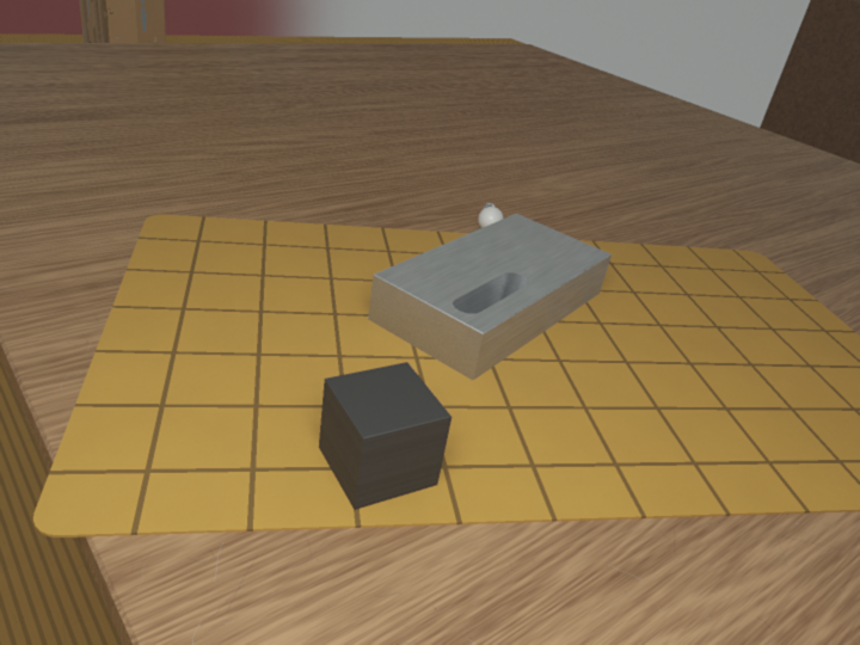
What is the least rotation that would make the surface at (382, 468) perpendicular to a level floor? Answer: 0 degrees.
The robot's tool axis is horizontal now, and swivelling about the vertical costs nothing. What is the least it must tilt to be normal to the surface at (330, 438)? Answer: 0 degrees.
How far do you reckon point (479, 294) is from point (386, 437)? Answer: 7 in.
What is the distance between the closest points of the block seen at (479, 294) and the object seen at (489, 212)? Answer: 1 in.
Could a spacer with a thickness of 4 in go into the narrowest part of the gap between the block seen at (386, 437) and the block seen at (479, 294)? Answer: Nope.
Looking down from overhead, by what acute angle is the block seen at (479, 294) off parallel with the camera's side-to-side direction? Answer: 51 degrees.
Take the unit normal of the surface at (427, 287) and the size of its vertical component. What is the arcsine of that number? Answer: 90 degrees.
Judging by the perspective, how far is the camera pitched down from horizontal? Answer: 32 degrees.
